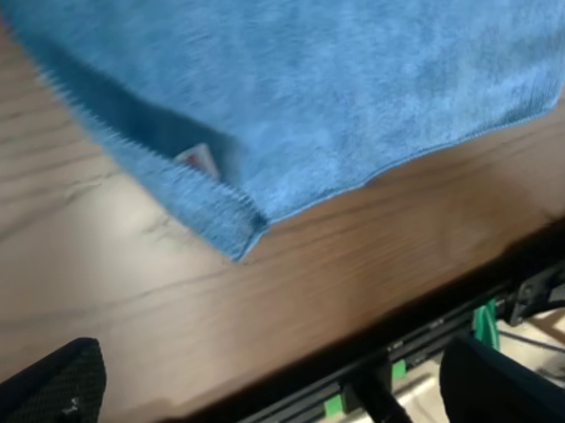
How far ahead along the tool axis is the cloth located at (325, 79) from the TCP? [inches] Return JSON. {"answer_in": 5.4}
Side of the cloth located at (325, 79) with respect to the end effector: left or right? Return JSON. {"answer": "right"}
